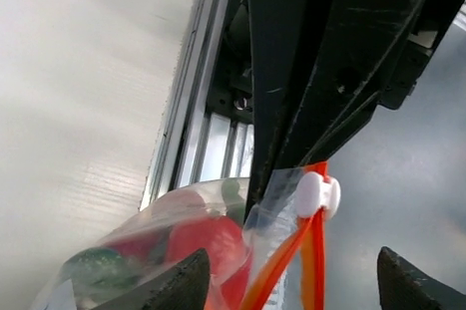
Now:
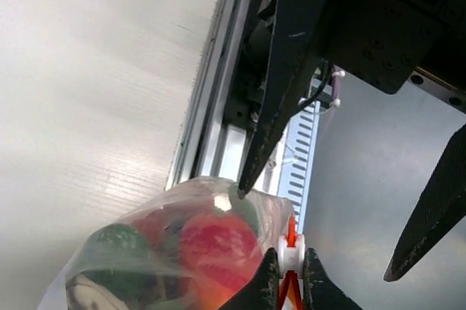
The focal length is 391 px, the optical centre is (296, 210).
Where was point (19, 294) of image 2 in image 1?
out of view
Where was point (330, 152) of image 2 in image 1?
hidden
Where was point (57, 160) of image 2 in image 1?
[33, 150]
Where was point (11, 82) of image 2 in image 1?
out of view
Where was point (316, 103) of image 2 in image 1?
hidden
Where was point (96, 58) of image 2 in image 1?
[72, 48]
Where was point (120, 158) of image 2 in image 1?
[99, 148]
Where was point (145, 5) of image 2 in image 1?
out of view
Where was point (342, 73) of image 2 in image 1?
hidden
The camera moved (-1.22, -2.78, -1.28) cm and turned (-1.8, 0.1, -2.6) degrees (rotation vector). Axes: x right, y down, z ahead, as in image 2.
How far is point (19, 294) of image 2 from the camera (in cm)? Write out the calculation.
In image 1: out of view, so can't triangulate
Depth ~ 30.4 cm
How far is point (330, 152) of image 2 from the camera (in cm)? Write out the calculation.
In image 1: hidden, so can't triangulate
Depth ~ 48.8 cm
